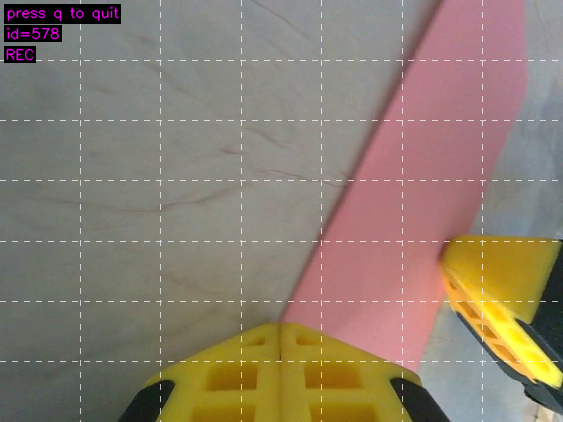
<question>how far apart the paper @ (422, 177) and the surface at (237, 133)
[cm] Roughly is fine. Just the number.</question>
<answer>8</answer>
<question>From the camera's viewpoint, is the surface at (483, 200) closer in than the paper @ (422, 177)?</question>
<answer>nope</answer>
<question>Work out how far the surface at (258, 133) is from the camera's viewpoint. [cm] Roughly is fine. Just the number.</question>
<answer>8</answer>
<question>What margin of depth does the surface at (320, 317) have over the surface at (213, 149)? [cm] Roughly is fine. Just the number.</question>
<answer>3</answer>
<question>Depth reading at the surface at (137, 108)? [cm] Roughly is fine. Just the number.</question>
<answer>6</answer>
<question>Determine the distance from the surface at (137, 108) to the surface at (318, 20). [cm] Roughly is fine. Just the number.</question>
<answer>5</answer>
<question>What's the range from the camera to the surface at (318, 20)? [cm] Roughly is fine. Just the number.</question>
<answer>8</answer>
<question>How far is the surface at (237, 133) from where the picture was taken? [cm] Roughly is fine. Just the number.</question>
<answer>8</answer>
